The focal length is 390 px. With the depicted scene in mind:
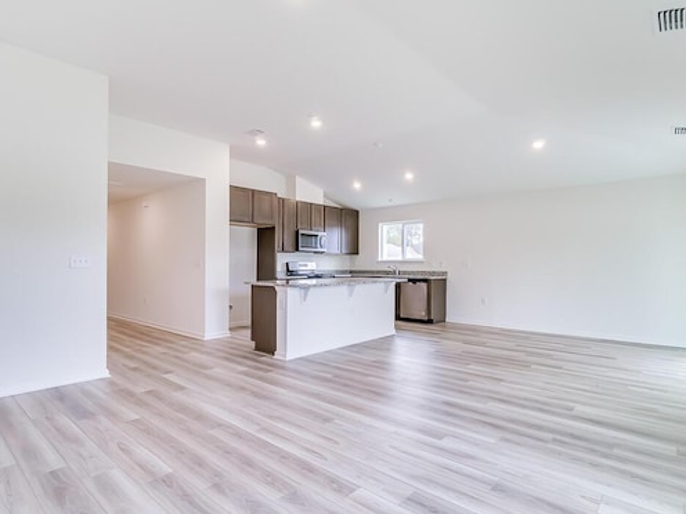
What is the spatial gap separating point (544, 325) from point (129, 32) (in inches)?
252

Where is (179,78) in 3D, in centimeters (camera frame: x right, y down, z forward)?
(-154, -170, 389)

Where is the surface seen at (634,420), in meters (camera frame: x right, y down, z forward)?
(2.11, 1.18, 2.63)

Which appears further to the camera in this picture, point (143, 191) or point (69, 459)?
point (143, 191)

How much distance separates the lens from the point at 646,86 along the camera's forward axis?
293 cm

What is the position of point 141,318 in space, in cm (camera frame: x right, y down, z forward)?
(-342, 107, 705)

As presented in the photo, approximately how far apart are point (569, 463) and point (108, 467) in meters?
2.53

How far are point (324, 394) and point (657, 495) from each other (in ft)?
7.58

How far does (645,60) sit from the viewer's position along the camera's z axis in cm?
261

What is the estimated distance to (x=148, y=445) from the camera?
96.8 inches

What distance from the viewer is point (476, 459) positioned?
7.13ft

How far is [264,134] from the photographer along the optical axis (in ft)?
17.6

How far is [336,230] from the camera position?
8.28 m

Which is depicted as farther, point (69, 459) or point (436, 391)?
point (436, 391)

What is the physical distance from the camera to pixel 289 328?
4.64 m

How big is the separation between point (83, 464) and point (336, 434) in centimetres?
140

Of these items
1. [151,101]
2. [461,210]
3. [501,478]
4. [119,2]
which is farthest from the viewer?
[461,210]

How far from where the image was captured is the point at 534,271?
622 cm

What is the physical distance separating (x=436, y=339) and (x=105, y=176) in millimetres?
4504

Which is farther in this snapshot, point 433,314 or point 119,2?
point 433,314

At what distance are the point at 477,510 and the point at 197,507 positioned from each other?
127 cm

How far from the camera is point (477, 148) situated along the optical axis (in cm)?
527

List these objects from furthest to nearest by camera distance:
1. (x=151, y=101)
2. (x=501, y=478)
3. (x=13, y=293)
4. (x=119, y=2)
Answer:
(x=151, y=101), (x=13, y=293), (x=119, y=2), (x=501, y=478)
